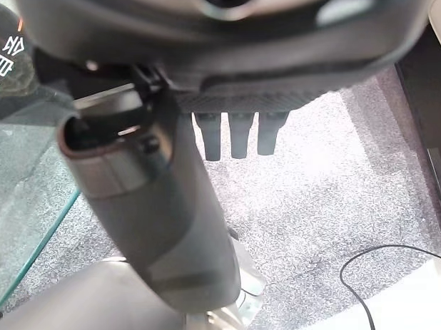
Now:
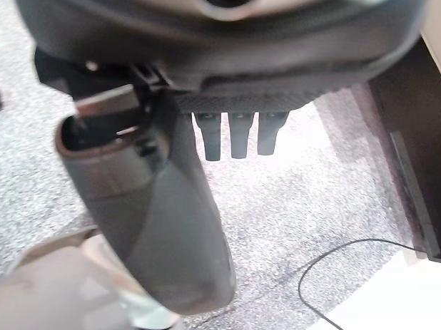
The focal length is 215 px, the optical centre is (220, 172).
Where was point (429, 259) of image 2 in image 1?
out of view
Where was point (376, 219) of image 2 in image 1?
[408, 228]
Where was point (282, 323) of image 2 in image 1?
[312, 307]
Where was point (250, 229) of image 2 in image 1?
[288, 228]
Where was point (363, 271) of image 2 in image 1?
[391, 274]
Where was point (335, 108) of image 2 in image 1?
[373, 124]
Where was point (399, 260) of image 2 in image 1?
[430, 268]
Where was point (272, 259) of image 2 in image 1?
[305, 253]
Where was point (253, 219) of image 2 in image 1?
[291, 220]
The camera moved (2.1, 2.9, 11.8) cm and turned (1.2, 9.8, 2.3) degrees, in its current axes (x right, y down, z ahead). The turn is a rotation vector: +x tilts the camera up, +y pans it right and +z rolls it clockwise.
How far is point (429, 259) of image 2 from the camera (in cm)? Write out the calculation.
Match in image 1: out of view, so can't triangulate
Depth by eye ≈ 53.8 cm
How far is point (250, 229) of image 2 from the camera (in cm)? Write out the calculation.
Match in image 1: (288, 228)
Lens distortion: small
Corrected for the turn = (288, 228) rotated by (-1.2, -9.8, -2.3) degrees = (252, 229)
Disparity in x = 252 - 250 = 2 px, too small to triangulate
Depth by eye ≈ 46.8 cm
